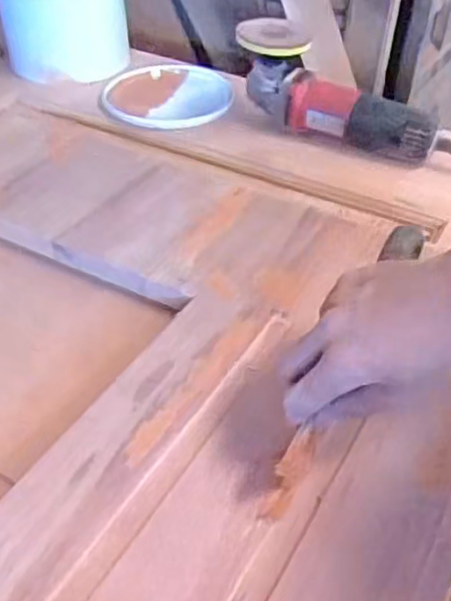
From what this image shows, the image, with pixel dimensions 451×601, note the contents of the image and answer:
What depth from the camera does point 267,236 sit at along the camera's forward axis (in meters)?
0.625

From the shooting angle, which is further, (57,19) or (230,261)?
(57,19)

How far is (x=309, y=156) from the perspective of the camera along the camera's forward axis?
804mm

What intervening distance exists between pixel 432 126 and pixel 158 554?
60.8cm

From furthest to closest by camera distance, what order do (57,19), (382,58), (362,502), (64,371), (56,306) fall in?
1. (382,58)
2. (57,19)
3. (56,306)
4. (64,371)
5. (362,502)

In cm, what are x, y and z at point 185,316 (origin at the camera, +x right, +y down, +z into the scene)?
(-3.3, 1.4, 54.6)

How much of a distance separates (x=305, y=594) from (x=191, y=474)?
107 mm

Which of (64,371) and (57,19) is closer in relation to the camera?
(64,371)

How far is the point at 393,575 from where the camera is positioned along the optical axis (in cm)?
38.2

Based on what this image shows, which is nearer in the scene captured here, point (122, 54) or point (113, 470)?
point (113, 470)

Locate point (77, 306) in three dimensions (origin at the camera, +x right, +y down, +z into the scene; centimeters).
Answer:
(-13.9, 0.6, 61.3)

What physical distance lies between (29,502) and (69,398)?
0.401 feet

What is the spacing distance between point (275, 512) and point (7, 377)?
270mm

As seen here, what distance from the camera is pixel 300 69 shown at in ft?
2.659

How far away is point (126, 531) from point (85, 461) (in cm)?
6.1

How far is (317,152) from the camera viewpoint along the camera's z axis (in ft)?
2.649

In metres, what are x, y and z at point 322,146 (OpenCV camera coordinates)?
(0.120, -0.191, 0.813)

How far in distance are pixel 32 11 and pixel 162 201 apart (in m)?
0.449

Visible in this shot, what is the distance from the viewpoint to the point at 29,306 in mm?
614

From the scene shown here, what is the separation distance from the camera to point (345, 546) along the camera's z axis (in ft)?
1.298

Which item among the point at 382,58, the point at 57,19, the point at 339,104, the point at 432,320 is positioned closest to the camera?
the point at 432,320

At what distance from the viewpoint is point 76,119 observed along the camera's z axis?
889 millimetres

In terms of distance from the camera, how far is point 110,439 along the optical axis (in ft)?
1.484
